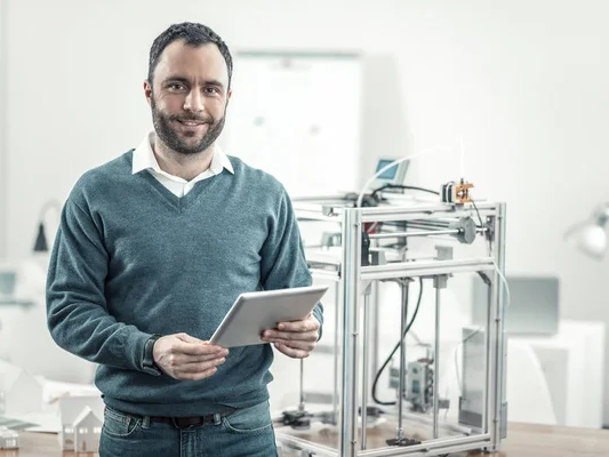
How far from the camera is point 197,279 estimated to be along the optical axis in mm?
1955

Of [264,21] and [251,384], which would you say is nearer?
[251,384]

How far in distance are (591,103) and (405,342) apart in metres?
3.21

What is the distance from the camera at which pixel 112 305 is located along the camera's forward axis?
198 cm

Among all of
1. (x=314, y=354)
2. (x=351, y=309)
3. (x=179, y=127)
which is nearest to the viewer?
(x=179, y=127)

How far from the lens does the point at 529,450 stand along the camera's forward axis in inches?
105

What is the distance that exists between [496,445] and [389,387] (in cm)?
37

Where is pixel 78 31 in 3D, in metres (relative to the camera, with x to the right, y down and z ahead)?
(-1.36, -1.18, 6.35)

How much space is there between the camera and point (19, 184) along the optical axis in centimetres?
652

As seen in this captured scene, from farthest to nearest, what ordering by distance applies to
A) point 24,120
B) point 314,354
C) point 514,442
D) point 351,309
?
1. point 24,120
2. point 314,354
3. point 514,442
4. point 351,309

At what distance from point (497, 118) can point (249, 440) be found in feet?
12.8

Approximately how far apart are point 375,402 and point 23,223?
13.6 ft

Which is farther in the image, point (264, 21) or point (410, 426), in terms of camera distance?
point (264, 21)

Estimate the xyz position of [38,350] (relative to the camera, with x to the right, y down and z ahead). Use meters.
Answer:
(-1.06, 0.48, 4.21)

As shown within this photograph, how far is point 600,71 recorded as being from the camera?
542 cm

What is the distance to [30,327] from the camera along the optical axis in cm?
428

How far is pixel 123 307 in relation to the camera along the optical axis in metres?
1.97

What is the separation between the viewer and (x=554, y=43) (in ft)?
18.0

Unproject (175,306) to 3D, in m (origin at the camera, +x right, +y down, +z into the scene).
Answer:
(-0.24, 0.14, 1.94)

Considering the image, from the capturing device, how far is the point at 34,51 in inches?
254

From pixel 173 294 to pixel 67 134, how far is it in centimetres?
466

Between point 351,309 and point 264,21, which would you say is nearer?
point 351,309

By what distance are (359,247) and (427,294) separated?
2.62 metres
